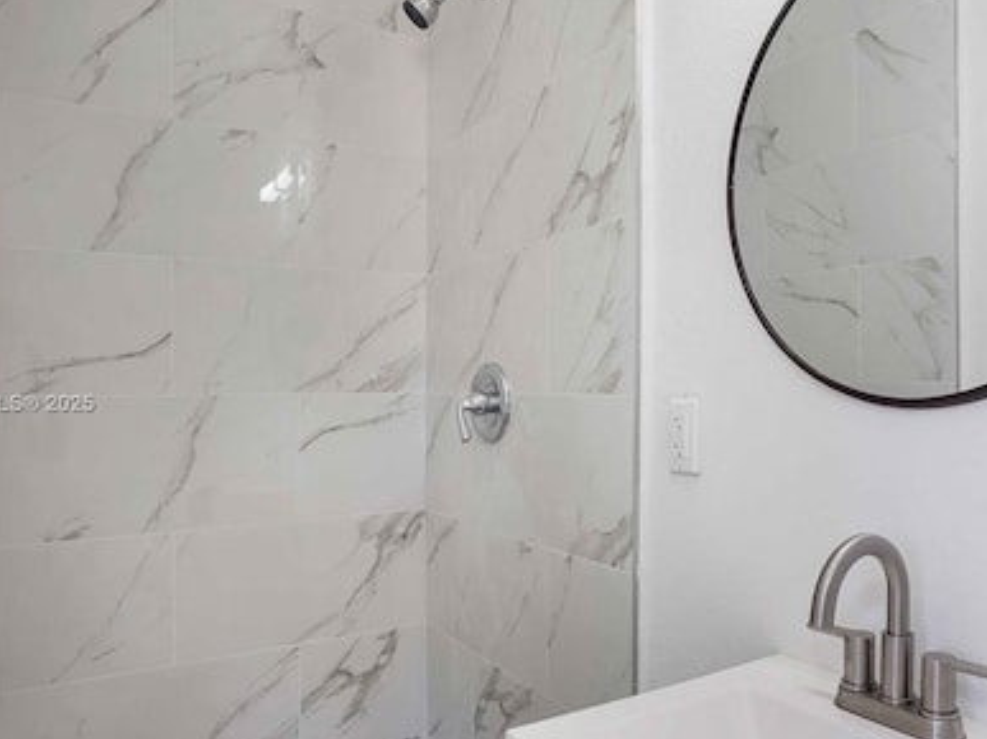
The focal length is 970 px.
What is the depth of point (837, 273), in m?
1.018
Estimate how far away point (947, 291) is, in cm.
92.3
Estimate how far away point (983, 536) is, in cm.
89.2
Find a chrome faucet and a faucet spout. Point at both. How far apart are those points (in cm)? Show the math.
Chrome faucet: pixel (893, 651), depth ≈ 89.9 cm
Faucet spout: pixel (893, 607), depth ≈ 90.2 cm
Difference across the image ≈ 4.0 cm
Depth difference = 90.2 - 89.9 = 0.3 cm
Total distance = sqrt(difference across the image^2 + depth difference^2) = sqrt(4.0^2 + 0.3^2) = 4.0 cm
